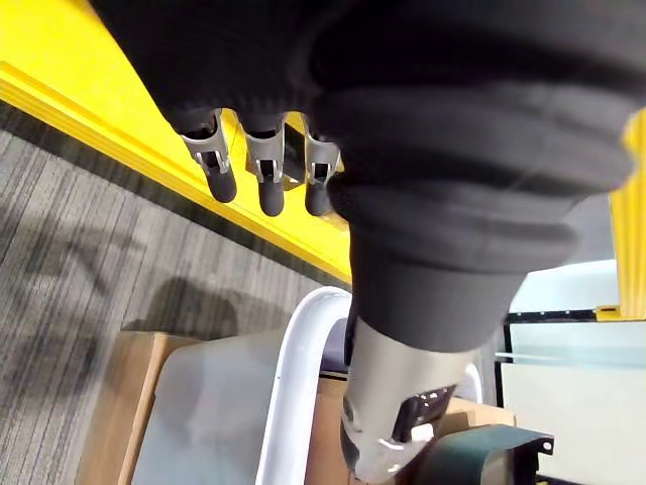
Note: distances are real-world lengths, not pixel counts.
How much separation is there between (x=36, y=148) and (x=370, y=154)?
2.150 feet

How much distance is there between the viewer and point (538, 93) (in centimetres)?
4.3

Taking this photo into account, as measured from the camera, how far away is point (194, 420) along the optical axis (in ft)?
1.205

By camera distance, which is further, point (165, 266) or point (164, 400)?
point (165, 266)

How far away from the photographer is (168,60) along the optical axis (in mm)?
69

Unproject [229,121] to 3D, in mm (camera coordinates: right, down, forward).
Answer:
(-169, -219, 508)

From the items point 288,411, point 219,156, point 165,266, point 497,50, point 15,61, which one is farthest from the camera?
point 165,266

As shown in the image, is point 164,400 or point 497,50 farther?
point 164,400

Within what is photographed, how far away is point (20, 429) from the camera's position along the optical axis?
42.1 cm

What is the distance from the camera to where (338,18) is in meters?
0.049

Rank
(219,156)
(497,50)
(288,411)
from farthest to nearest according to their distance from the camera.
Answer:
(288,411) → (219,156) → (497,50)

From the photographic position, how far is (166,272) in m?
0.596

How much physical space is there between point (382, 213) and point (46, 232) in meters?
0.618

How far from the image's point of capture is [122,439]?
1.479 ft

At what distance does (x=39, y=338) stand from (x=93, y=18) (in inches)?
17.90

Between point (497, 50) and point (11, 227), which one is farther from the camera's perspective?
point (11, 227)

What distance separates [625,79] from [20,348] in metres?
0.649

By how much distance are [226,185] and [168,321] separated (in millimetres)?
519

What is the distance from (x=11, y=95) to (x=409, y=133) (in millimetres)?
529

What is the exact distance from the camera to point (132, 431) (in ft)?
1.454

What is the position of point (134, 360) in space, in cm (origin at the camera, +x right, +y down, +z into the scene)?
(-31.8, 17.3, 49.5)

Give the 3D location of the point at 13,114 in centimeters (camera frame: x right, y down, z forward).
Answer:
(-49.0, -21.4, 46.2)

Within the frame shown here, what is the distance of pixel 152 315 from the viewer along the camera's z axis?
568mm
